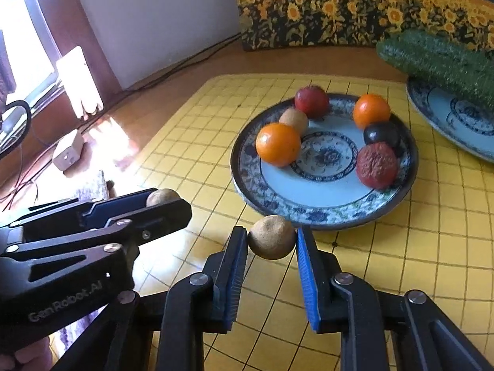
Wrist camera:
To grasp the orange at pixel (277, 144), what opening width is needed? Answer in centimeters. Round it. ~3 centimeters
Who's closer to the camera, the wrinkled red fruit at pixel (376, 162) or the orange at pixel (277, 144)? the wrinkled red fruit
